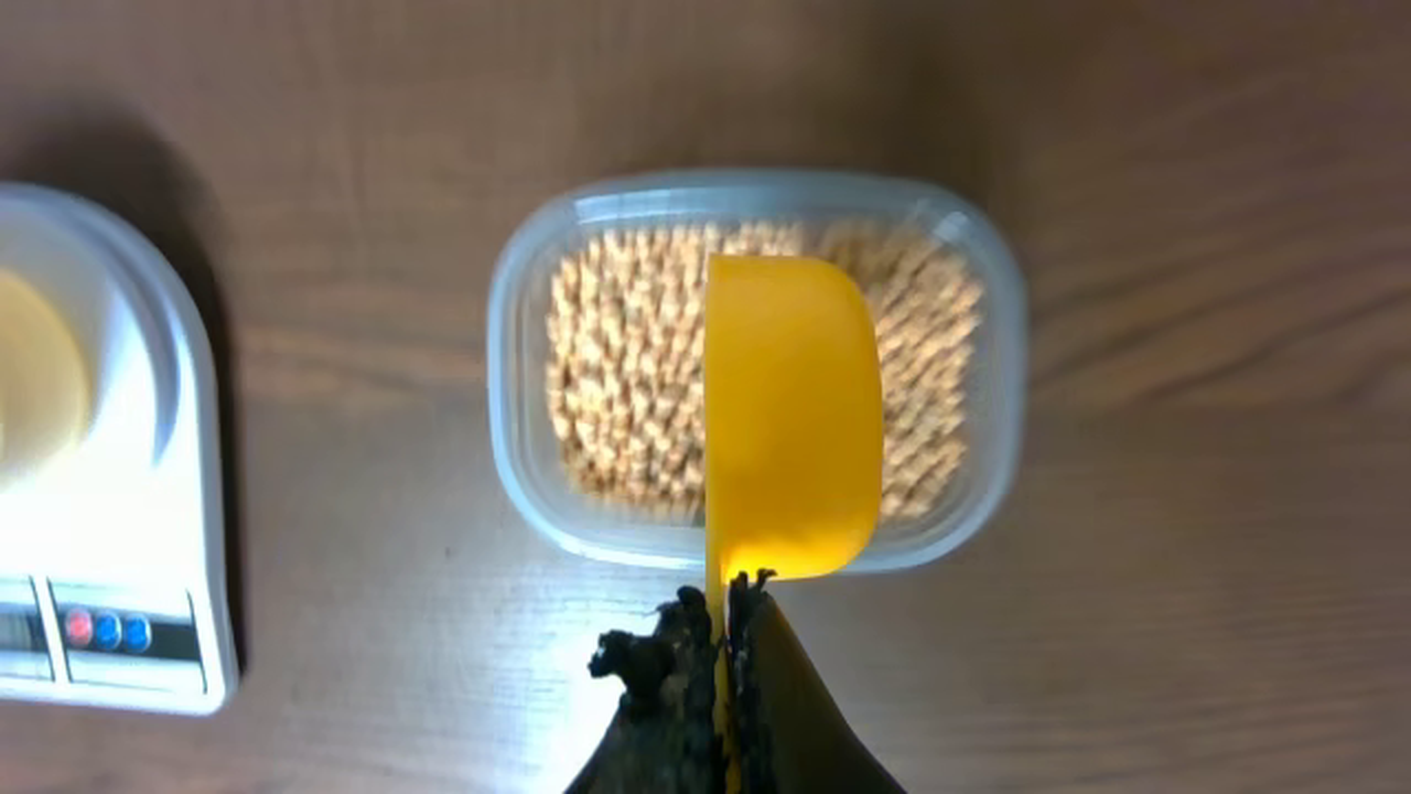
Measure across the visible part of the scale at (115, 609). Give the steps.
Real size ≈ 21.6 cm
Edge pixels: (119, 219), (119, 706)
Apparent size = 706 - 219 = 487 px
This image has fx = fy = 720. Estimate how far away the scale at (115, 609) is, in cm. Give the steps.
Distance = focal length · real size / apparent size = 720 · 21.6 / 487 = 31.9 cm
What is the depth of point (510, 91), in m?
0.284
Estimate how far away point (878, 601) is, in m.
0.295
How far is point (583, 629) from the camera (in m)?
0.309
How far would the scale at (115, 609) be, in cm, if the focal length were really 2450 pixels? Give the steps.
Distance = focal length · real size / apparent size = 2450 · 21.6 / 487 = 108.7 cm
